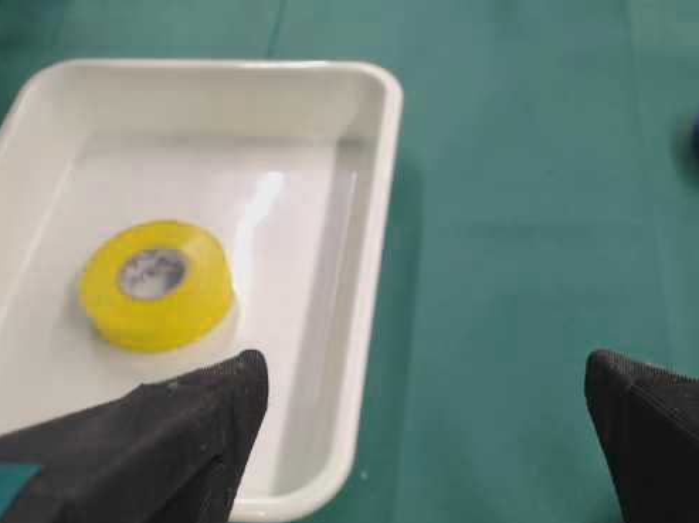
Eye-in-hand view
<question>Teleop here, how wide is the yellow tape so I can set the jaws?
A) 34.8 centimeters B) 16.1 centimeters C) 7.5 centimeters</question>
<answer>C</answer>
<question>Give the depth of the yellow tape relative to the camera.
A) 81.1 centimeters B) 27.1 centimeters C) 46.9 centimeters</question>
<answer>C</answer>
